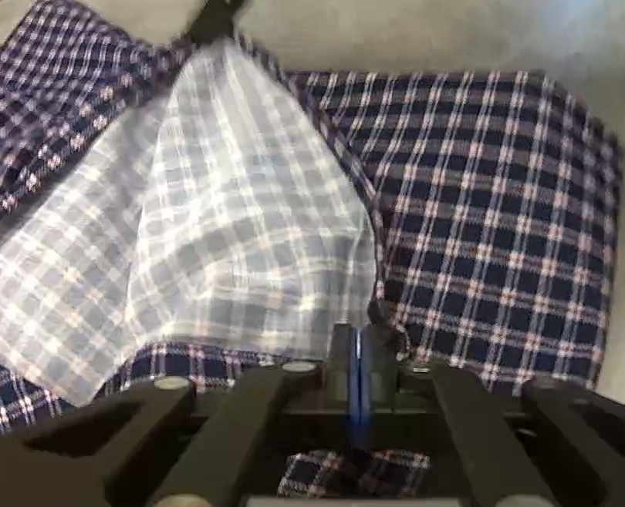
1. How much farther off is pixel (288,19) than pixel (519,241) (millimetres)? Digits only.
142
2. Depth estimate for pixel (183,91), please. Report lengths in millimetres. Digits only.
234
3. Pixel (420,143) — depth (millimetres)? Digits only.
210
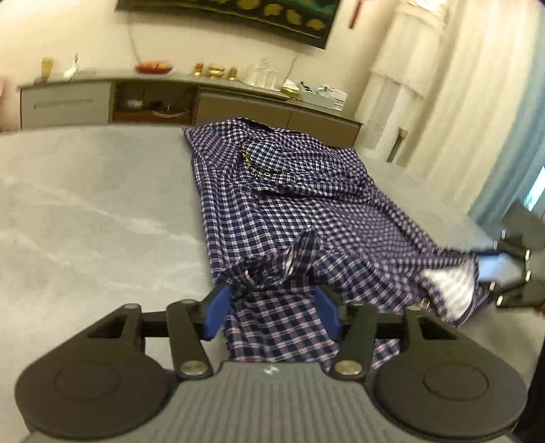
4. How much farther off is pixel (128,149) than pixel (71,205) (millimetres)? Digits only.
130
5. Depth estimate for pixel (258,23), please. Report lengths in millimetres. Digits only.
1282
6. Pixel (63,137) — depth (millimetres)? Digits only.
346
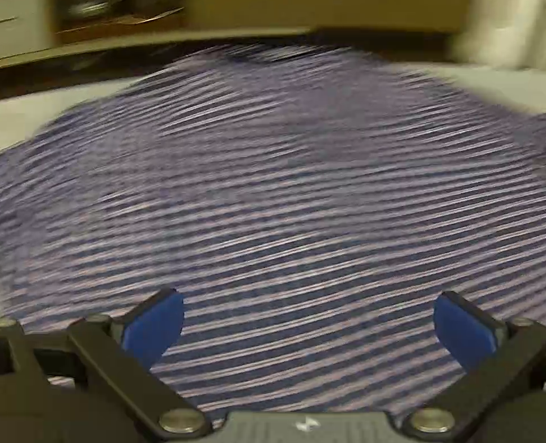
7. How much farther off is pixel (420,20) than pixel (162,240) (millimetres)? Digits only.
1184
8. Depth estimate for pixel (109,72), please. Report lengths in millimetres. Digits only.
1377
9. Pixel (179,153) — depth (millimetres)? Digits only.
347
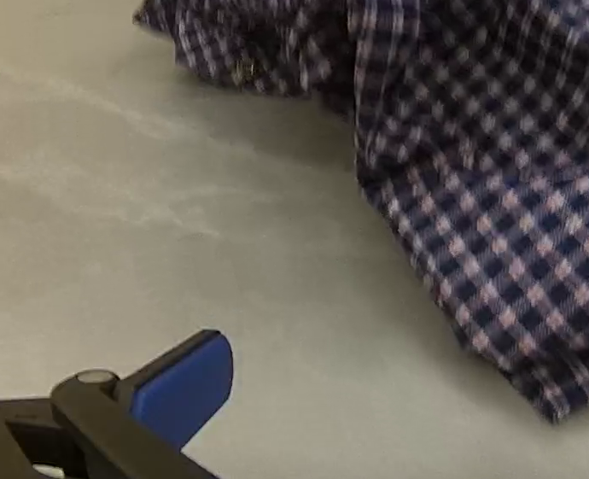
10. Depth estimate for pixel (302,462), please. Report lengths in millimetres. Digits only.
227
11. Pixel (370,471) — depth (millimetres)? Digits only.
218
